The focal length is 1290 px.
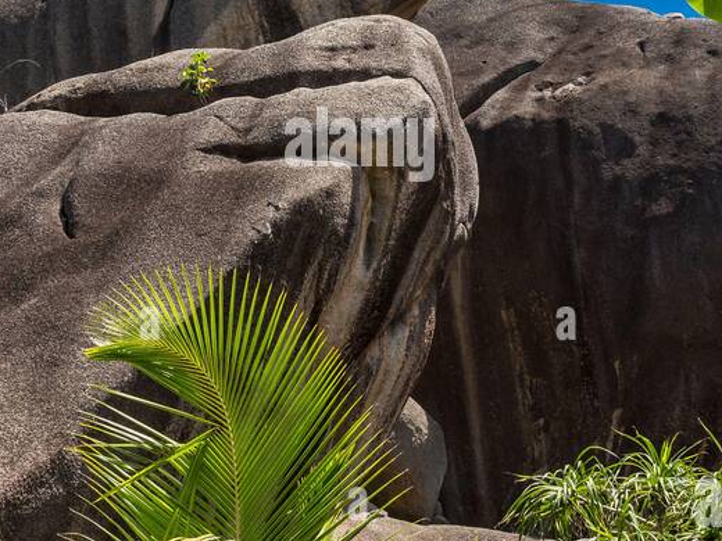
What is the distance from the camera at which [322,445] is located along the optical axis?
4.00 metres

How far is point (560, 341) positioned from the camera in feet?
51.4

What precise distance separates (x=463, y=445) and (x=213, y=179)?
8179mm

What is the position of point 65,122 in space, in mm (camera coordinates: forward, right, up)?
(9487, -2188, 1100)

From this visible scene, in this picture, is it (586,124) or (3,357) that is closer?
(3,357)

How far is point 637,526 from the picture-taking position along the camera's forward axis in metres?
7.94

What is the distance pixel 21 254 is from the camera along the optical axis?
817cm

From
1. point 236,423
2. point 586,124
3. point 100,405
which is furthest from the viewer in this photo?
point 586,124

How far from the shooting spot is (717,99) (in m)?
15.7

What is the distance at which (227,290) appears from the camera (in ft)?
26.4

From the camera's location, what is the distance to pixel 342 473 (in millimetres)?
3802

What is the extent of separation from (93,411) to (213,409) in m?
3.51

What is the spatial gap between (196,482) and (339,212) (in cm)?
474

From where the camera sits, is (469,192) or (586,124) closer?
(469,192)

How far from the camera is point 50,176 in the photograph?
8.77 meters

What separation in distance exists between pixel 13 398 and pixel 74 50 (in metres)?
10.1

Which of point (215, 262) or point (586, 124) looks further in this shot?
point (586, 124)

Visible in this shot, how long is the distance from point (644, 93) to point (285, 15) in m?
4.59

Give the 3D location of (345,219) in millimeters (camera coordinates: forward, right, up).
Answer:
(8415, -106, 336)

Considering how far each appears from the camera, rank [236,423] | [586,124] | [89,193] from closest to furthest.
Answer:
[236,423]
[89,193]
[586,124]

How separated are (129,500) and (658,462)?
5.10 m

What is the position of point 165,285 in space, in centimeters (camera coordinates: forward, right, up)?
(709, -108, -8)

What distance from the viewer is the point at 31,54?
55.2 ft
